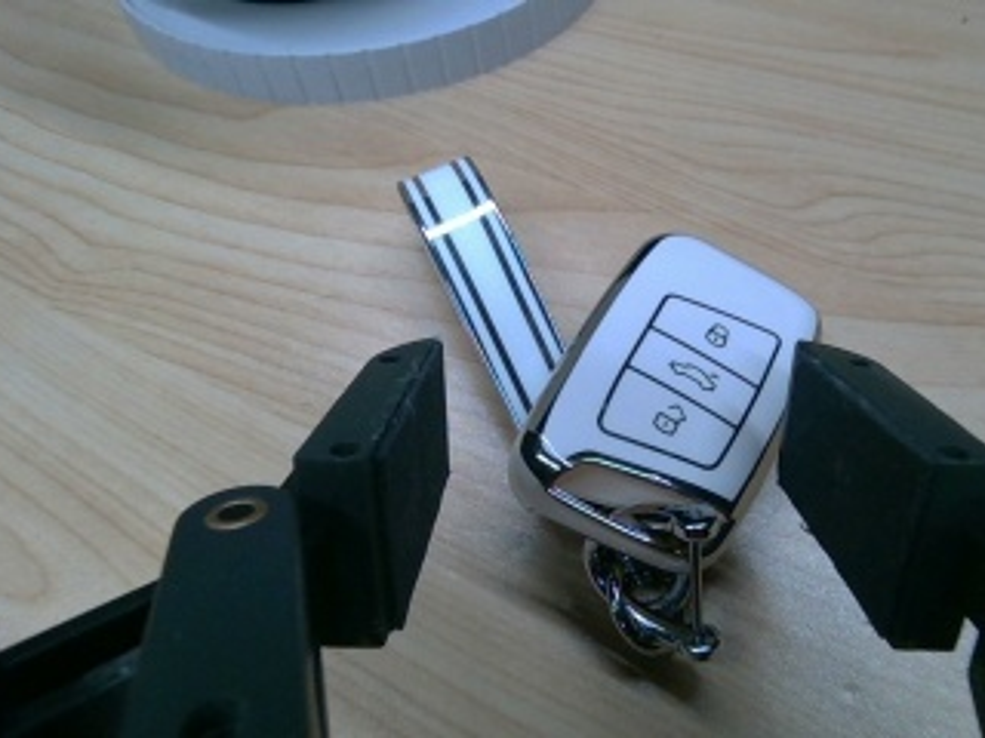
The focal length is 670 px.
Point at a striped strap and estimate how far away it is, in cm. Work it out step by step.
Location: (472, 278)
Edges: (454, 306), (529, 270)
Size in pixels = sqrt((529 - 454)^2 + (306 - 270)^2) = 83 px
Actual size ≈ 1.6 cm
Depth = focal length * actual size / size in pixels = 670 * 1.6 / 83 = 12.9 cm
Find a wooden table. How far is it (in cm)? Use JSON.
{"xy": [143, 232], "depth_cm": 16.8}
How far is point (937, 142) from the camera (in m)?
0.18
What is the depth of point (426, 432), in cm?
8.9
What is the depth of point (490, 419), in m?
0.14
